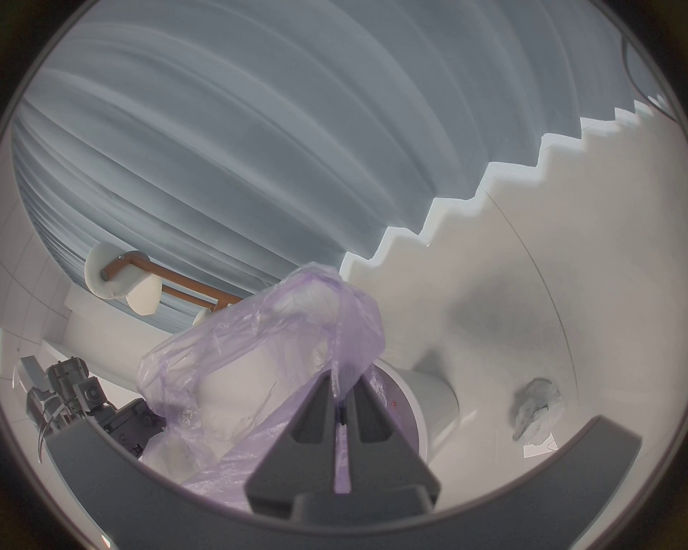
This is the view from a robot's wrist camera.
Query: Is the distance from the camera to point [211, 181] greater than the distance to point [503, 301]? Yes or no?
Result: yes
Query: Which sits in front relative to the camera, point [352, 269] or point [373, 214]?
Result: point [373, 214]
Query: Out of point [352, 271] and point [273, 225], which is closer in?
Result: point [273, 225]
